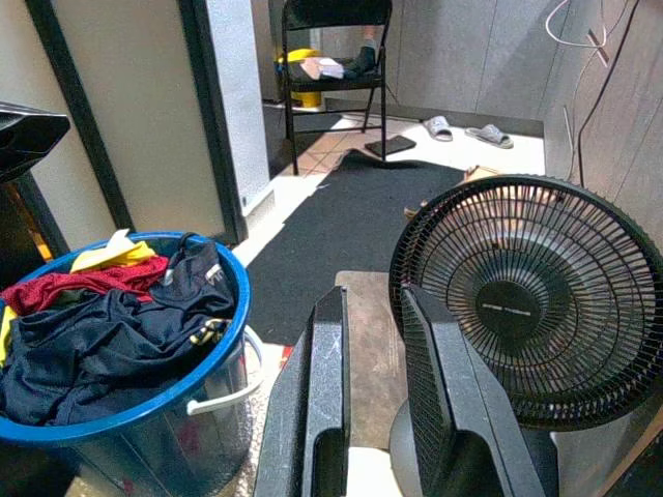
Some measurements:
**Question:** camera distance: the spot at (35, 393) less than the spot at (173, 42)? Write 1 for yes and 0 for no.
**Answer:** 1

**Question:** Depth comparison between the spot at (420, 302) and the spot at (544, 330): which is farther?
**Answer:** spot at (544, 330)

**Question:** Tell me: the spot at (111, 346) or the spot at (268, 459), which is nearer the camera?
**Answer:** spot at (268, 459)

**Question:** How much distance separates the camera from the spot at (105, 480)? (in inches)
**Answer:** 18.4

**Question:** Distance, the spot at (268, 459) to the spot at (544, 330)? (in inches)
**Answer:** 21.4

